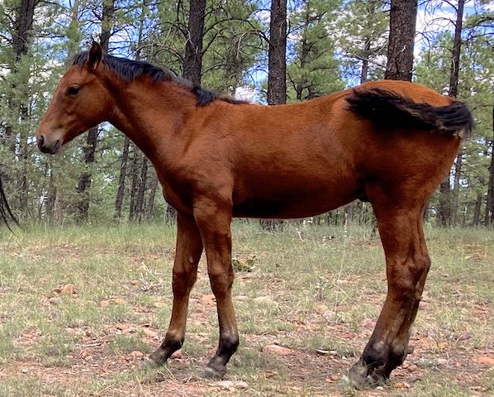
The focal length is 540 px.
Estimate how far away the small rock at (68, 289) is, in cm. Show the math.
Edges: (61, 289), (75, 289)
Actual size ≈ 15.5 cm
Size in pixels = 75 − 61 = 14 px
Depth = focal length × actual size ÷ size in pixels = 540 × 15.5 ÷ 14 = 597.9 cm
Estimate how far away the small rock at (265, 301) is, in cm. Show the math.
Edges: (253, 299), (277, 303)
Actual size ≈ 26.2 cm
Size in pixels = √((277 − 253)² + (303 − 299)²) = 24 px
Depth = focal length × actual size ÷ size in pixels = 540 × 26.2 ÷ 24 = 589.5 cm
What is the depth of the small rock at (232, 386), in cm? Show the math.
Edges: (217, 385), (248, 385)
Actual size ≈ 19.7 cm
Size in pixels = 248 − 217 = 31 px
Depth = focal length × actual size ÷ size in pixels = 540 × 19.7 ÷ 31 = 343.2 cm
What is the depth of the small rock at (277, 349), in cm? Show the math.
Edges: (264, 346), (291, 353)
Actual size ≈ 21.9 cm
Size in pixels = √((291 − 264)² + (353 − 346)²) = 28 px
Depth = focal length × actual size ÷ size in pixels = 540 × 21.9 ÷ 28 = 422.4 cm
